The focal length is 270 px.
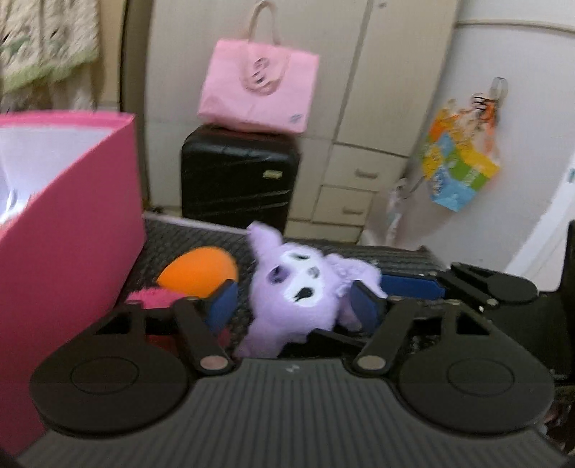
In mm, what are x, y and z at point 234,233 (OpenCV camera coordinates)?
(-51, 9, 241)

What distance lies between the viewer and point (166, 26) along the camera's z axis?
616mm

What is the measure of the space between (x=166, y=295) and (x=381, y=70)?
0.94 metres

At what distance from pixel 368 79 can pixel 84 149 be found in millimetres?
895

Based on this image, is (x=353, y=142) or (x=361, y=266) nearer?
(x=361, y=266)

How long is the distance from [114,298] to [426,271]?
0.27m

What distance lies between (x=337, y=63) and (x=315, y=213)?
0.62 meters

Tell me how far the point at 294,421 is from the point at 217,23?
0.92 metres

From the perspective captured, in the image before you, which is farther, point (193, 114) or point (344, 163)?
point (344, 163)

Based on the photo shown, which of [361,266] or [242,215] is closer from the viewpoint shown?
[361,266]

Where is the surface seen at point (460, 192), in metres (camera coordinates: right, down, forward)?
(0.459, -0.082, 0.619)

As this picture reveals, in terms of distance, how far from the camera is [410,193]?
100.3 cm

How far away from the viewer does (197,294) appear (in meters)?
0.15

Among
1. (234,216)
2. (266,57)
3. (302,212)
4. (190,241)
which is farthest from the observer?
(302,212)

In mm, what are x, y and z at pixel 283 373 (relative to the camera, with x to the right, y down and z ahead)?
(-2, 34, 55)

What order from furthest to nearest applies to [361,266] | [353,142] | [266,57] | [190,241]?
1. [353,142]
2. [266,57]
3. [190,241]
4. [361,266]

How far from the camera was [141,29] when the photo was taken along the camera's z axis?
2.398 feet

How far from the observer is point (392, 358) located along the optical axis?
5.9 centimetres

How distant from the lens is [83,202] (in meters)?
0.11

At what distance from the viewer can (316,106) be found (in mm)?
859

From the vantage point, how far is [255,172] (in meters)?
0.74

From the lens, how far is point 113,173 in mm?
135

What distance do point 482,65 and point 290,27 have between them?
63.5cm
